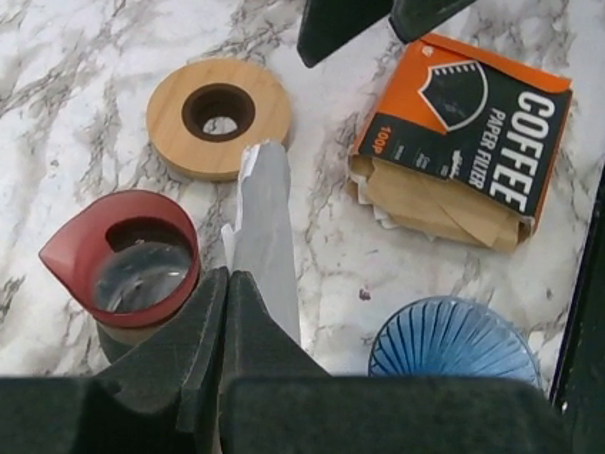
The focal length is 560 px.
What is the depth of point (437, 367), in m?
0.364
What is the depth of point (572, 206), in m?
0.450
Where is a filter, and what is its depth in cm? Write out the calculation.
Pixel: (443, 334)
Endpoints: (379, 334), (527, 344)
Span in the image = √((527 - 379)² + (344 - 334)²) = 148 px
Physical span ≈ 8.4 cm
Depth = focal length · physical span / span in the image = 560 · 8.4 / 148 = 31.8 cm
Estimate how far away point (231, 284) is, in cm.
13.1
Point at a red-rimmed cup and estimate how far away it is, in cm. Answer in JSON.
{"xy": [126, 259], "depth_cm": 34.8}
